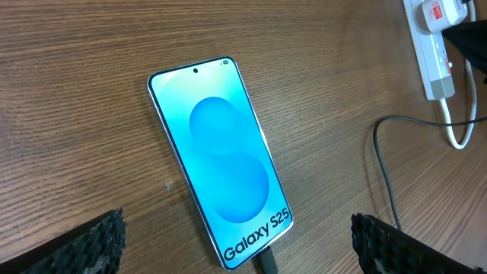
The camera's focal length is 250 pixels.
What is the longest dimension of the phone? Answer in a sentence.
In the real world, the longest dimension of the phone is about 5.7 in.
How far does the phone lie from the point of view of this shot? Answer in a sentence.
As far as I can tell, the phone is 6.8 in from the camera.
